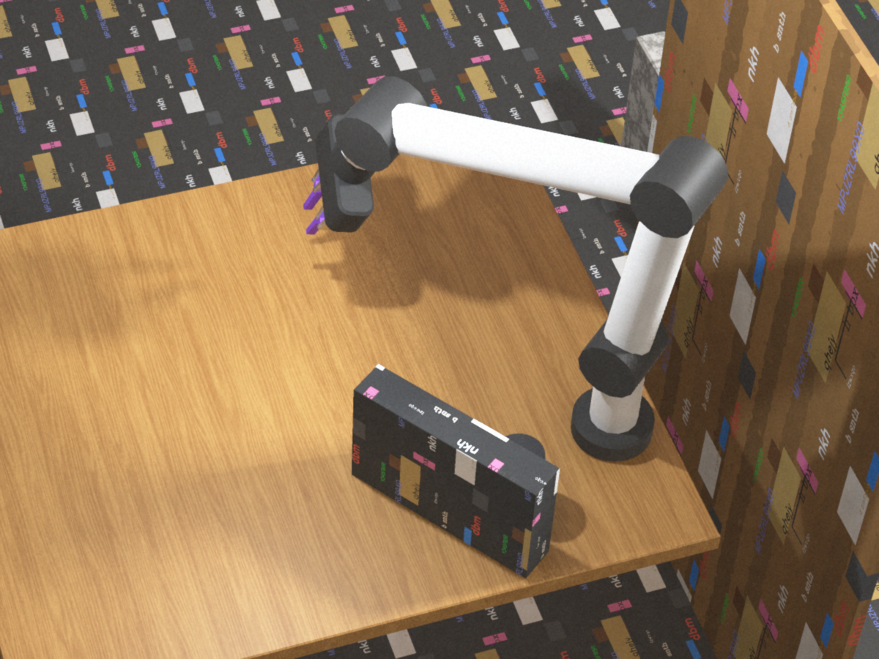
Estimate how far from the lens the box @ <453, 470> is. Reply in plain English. 9.9ft, roughly.
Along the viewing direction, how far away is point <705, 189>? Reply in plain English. The depth is 9.3ft.
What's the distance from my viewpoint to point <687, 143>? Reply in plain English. The depth is 9.3ft.
